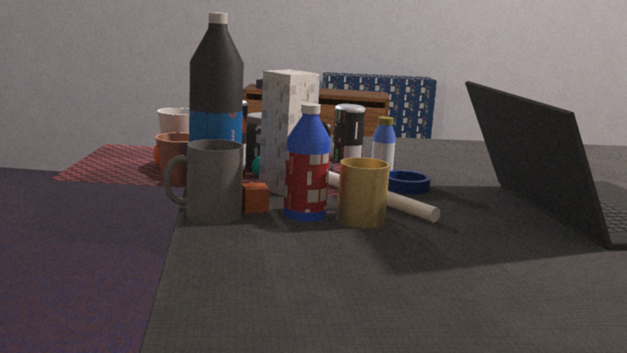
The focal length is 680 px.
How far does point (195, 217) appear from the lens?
3.414 ft

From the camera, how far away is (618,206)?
4.002 feet

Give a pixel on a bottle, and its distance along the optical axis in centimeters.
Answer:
(384,141), 135.2 centimeters

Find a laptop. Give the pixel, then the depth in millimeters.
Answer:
(548, 164), 1090 millimeters

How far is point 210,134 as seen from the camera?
1.098 metres

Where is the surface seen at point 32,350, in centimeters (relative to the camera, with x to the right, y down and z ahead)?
(-96.9, 60.0, 233.6)

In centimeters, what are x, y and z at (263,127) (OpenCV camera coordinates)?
(-8.9, -8.7, 121.0)

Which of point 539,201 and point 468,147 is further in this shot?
point 468,147

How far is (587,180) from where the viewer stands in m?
0.986

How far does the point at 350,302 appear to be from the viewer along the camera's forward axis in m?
0.792

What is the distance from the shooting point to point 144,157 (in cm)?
142.8

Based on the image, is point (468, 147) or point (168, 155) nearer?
point (168, 155)

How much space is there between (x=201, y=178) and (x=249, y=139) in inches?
13.28

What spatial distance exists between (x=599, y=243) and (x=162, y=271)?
2.153 feet

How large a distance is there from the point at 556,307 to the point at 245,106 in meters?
0.816

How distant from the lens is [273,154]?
120.4cm

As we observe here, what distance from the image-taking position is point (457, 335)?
2.385ft

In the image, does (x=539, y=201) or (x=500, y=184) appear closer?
(x=539, y=201)

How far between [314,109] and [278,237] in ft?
0.685

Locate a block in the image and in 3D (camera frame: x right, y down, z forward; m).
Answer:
[255,197], at (-0.093, 0.035, 1.096)

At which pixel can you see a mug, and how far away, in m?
[362, 192], 1.046 m
